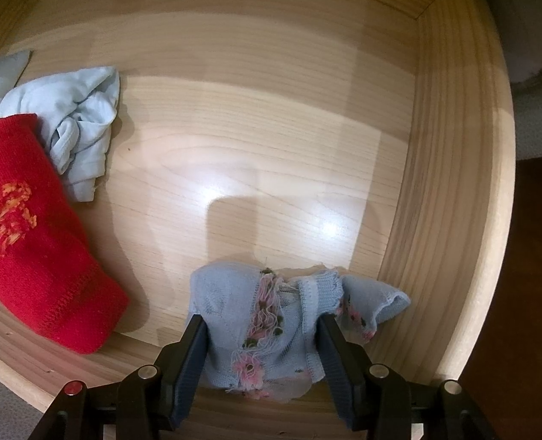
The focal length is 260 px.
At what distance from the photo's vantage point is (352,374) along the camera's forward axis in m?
0.067

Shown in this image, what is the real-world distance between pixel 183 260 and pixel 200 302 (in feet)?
0.097

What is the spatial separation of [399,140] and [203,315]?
0.134 meters

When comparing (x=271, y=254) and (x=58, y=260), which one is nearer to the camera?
(x=58, y=260)

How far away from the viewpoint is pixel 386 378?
6.4 cm

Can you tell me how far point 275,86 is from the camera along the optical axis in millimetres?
127

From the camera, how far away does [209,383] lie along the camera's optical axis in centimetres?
9.6

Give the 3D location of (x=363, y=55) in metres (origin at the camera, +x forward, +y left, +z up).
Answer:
(0.129, -0.055, 0.101)

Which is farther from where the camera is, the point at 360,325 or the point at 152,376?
the point at 360,325

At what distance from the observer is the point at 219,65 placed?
0.124 m

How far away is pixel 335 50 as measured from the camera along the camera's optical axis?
0.128 meters

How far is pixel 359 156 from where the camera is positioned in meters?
0.130

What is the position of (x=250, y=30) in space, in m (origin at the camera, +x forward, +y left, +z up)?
(0.125, 0.011, 0.111)

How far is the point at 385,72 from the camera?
13.0 cm

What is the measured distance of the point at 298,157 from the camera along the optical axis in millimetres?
128

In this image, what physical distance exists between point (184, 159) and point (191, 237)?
3.9cm

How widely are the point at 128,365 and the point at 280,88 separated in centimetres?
16.7

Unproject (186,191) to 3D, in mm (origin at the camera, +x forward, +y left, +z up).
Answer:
(124, 41, 15)

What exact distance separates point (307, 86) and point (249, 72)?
0.032 m

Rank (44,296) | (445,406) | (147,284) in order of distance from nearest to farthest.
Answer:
1. (445,406)
2. (44,296)
3. (147,284)

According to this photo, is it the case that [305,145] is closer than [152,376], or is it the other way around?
[152,376]

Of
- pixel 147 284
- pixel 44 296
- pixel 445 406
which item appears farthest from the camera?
pixel 147 284

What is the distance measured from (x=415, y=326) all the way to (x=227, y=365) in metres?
0.078
